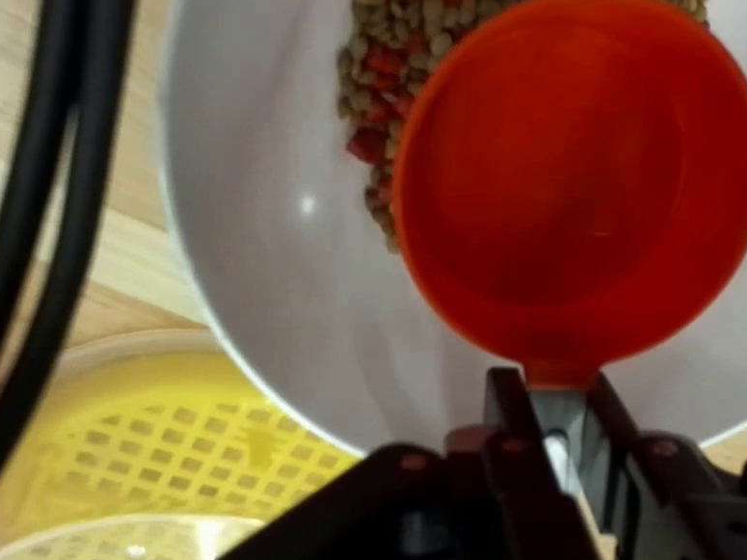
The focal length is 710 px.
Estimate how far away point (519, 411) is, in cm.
14.5
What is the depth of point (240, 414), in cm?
23.9
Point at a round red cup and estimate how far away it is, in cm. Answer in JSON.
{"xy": [579, 181], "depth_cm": 18.0}
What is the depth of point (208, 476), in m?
0.255
